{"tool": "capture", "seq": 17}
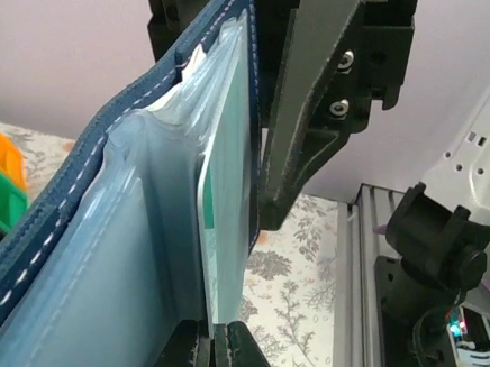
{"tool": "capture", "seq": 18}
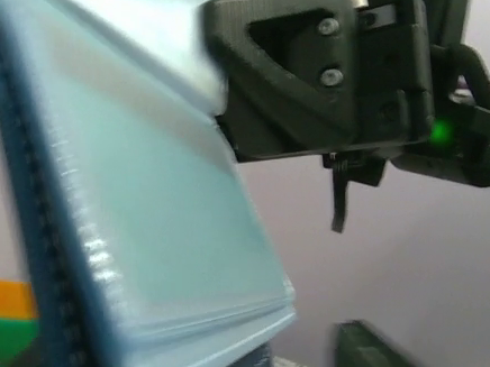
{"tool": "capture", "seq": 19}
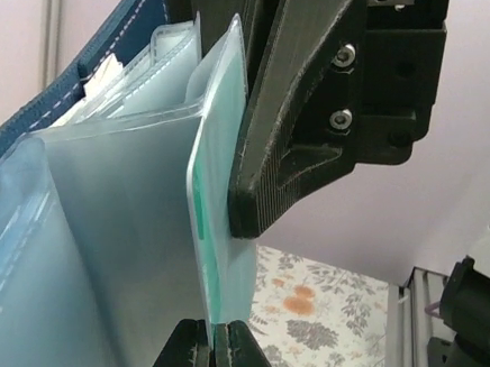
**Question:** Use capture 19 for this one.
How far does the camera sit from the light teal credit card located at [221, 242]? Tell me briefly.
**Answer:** The camera is 10.0 centimeters from the light teal credit card located at [221, 242].

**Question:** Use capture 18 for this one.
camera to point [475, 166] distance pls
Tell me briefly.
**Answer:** 31.4 centimeters.

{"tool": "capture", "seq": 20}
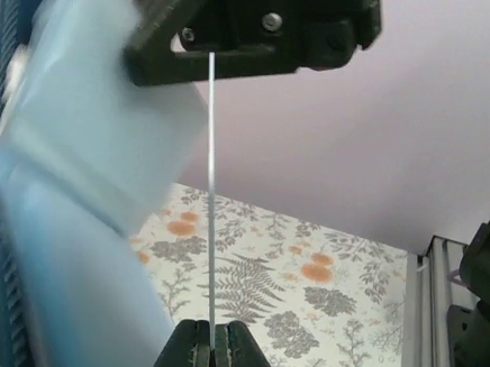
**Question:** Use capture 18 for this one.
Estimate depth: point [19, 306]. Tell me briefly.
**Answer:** I'd estimate 66.7 centimeters.

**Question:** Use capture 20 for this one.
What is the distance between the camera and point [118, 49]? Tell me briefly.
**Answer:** I'd estimate 15.5 centimeters.

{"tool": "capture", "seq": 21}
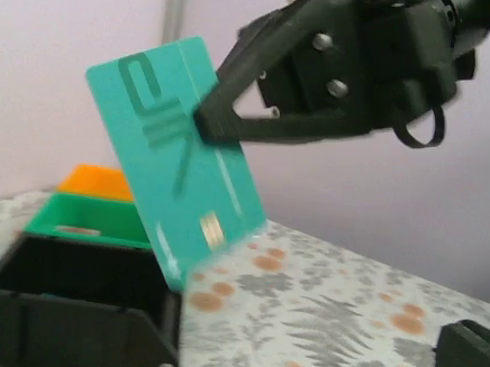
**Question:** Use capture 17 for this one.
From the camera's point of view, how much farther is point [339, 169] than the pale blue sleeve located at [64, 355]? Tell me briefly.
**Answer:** Looks like 76.8 centimeters.

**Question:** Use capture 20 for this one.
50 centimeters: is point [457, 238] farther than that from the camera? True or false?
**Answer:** true

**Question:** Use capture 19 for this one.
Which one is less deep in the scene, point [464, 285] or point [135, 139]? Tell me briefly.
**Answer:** Point [135, 139] is nearer.

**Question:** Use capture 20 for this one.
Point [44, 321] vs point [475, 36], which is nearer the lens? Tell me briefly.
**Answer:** It looks like point [44, 321] is nearer.

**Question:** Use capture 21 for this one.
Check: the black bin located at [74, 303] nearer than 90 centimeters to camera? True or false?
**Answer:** true

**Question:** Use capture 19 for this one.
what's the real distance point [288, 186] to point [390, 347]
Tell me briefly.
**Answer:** I get 52.8 centimeters.

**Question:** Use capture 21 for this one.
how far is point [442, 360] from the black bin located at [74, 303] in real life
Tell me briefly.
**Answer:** Best guess: 35.0 centimeters.

